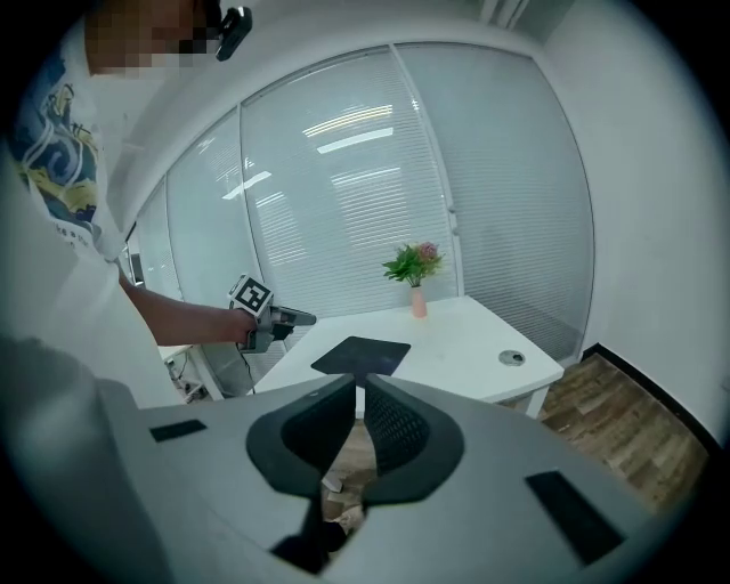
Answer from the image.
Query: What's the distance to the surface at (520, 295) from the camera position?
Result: 772 millimetres
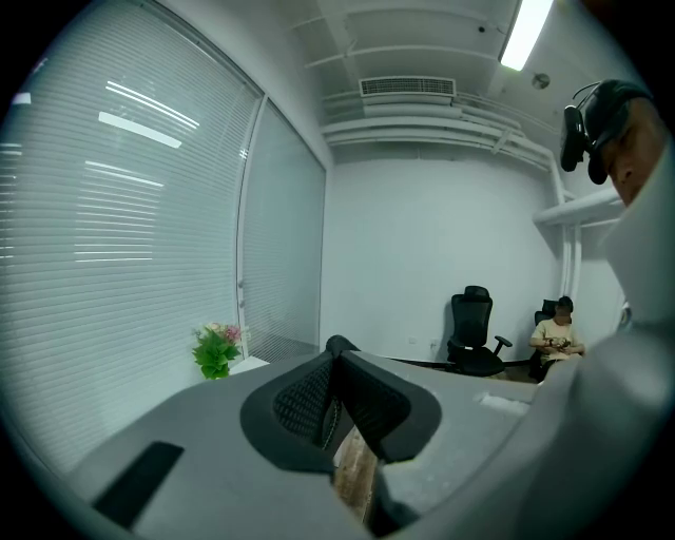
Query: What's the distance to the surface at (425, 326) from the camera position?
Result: 1772 millimetres
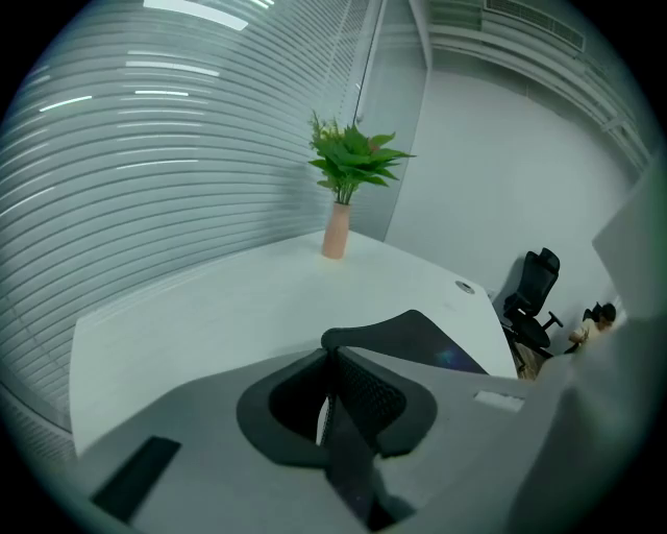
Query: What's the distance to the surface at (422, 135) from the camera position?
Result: 1178 millimetres
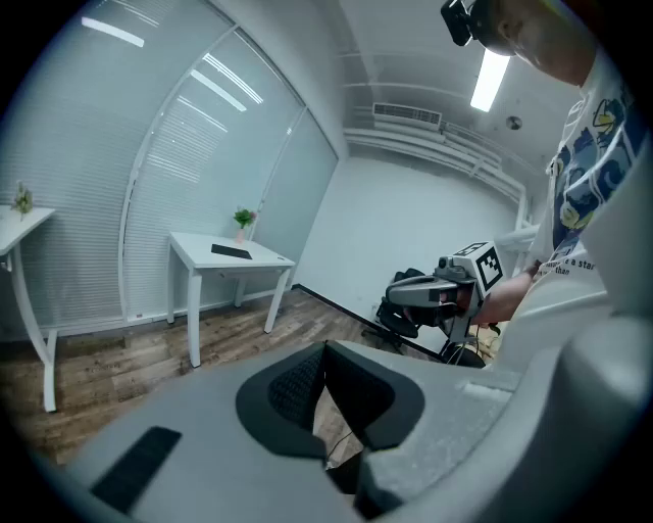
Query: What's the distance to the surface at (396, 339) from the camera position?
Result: 2028 millimetres
